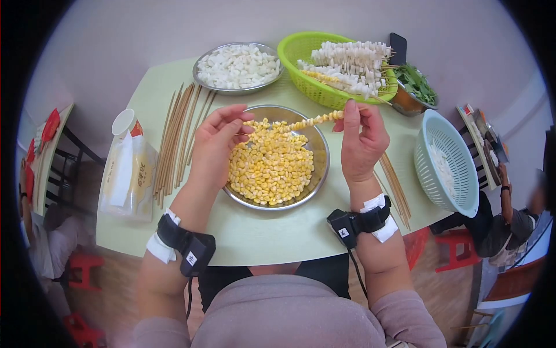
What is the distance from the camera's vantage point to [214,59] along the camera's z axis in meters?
0.40

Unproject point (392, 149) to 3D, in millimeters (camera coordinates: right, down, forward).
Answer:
(287, -59, 426)

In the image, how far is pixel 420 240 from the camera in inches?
36.74

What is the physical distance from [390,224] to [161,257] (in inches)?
13.45

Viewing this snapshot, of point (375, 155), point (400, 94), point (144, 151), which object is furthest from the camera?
point (400, 94)

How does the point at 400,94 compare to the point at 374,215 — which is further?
the point at 400,94

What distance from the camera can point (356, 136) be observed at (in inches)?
8.17

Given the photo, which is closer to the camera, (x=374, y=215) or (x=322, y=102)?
(x=374, y=215)

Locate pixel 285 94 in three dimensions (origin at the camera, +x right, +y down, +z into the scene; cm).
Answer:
(-0.4, -19.1, 41.9)

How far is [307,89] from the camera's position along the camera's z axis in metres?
0.37

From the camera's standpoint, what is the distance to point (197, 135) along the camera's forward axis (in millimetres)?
223

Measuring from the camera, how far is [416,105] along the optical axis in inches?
17.07

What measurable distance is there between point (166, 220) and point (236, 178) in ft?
0.46

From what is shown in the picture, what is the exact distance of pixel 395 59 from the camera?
43.7 cm

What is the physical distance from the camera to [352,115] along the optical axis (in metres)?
0.20

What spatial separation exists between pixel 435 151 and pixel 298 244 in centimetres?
47.3

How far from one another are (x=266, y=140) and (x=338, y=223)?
0.20 m

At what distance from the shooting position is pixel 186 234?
0.647 ft

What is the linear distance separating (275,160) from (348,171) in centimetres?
13.8

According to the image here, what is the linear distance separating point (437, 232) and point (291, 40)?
1.78 m

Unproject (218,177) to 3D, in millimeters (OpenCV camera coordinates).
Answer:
(-93, 10, 230)

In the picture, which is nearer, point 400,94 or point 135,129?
point 135,129

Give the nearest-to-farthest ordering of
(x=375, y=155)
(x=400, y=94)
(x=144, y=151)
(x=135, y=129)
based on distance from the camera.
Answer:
(x=375, y=155) → (x=144, y=151) → (x=135, y=129) → (x=400, y=94)
